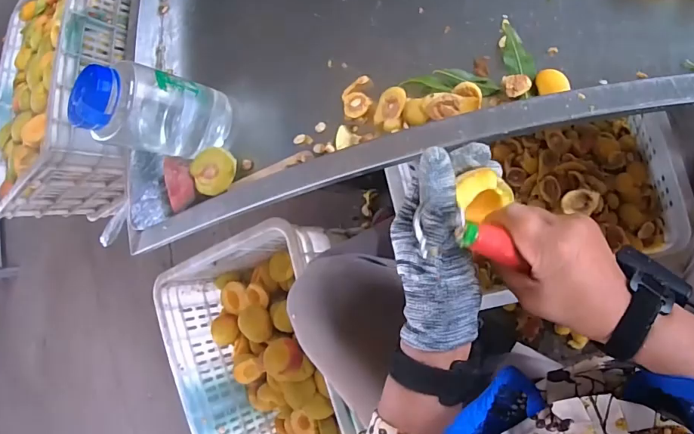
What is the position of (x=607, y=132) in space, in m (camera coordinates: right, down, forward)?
(0.389, -0.148, 0.629)

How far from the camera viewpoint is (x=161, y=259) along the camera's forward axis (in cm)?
119.2

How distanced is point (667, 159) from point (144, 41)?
0.753m

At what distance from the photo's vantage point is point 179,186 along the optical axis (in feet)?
1.767

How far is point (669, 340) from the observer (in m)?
0.234

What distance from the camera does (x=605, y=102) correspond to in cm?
32.5

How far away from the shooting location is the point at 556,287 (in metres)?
0.265

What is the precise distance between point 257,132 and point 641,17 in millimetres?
439

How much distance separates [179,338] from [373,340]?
1.792 ft

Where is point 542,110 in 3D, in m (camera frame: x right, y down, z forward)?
(0.153, -0.092, 0.349)

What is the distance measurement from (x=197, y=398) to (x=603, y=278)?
0.756m

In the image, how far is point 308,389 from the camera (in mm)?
755

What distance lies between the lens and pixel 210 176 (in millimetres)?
541

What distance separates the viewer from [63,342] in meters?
1.525

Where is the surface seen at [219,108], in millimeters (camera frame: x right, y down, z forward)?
(-169, -144, 577)

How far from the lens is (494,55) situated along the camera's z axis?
16.63 inches
